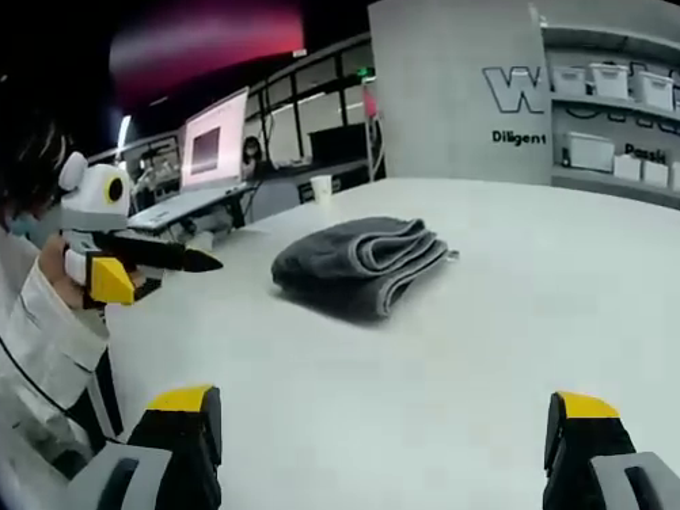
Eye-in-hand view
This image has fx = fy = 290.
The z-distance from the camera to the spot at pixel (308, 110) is 4154 mm.
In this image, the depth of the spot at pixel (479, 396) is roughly 179 mm.
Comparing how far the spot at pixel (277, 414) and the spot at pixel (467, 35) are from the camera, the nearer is the spot at pixel (277, 414).
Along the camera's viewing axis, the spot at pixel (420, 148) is 2680 mm out.
